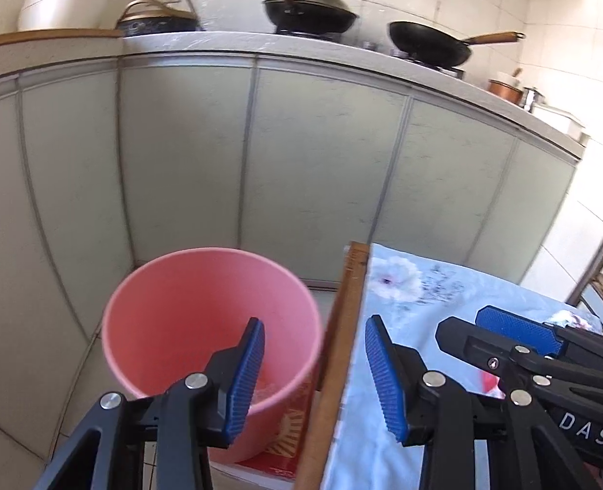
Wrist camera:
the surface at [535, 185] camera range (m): 0.793
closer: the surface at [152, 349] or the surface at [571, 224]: surface at [152, 349]
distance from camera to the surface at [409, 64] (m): 0.606
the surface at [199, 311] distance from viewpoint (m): 0.387
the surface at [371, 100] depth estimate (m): 0.675
